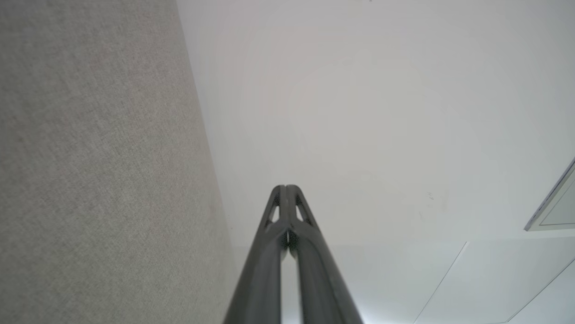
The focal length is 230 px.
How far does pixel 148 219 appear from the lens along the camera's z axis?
0.223m

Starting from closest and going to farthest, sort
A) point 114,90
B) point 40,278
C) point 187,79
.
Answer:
point 40,278, point 114,90, point 187,79

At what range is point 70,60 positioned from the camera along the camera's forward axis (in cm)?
15.1

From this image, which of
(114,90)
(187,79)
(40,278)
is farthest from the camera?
(187,79)

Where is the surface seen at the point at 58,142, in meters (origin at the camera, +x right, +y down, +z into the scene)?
(-0.147, -0.013, 0.140)

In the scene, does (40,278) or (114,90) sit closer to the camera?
(40,278)

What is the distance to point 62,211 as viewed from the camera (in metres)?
0.140

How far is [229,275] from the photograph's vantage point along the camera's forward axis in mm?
505

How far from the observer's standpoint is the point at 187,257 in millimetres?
298

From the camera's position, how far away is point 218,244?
0.440 m

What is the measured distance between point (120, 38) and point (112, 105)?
63 mm

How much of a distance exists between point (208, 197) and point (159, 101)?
195 millimetres

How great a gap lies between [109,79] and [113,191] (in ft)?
0.302

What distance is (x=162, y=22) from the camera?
280 millimetres

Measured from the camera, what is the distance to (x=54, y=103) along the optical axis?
139 millimetres

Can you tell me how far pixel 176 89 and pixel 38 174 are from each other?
0.682 ft

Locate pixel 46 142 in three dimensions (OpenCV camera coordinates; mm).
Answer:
(-148, -12, 134)

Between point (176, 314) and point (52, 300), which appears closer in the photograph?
point (52, 300)

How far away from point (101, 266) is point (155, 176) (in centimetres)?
9.9

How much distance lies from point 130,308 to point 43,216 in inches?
4.56

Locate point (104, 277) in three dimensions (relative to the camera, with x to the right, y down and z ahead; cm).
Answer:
(-14.3, 9.0, 16.7)

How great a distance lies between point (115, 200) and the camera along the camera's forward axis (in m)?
0.183

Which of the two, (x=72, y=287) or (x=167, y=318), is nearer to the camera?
(x=72, y=287)
